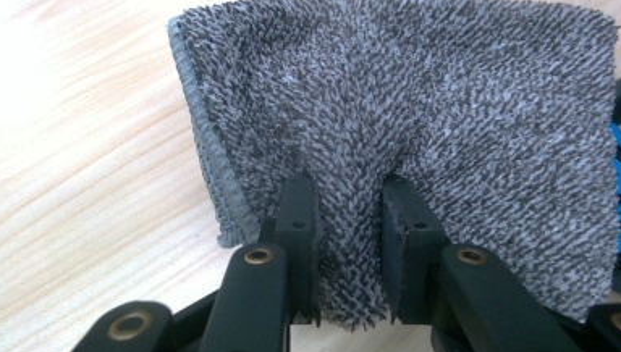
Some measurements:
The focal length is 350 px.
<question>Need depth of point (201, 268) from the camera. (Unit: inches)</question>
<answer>about 6.1 inches</answer>
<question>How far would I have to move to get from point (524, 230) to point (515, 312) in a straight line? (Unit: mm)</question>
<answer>about 49 millimeters</answer>
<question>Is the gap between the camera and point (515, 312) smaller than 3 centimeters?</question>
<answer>nope</answer>
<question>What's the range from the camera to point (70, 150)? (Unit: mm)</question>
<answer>about 182 millimeters</answer>
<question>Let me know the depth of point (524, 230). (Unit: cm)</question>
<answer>about 9.5 centimeters</answer>
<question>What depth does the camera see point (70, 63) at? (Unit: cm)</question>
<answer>about 20.6 centimeters</answer>
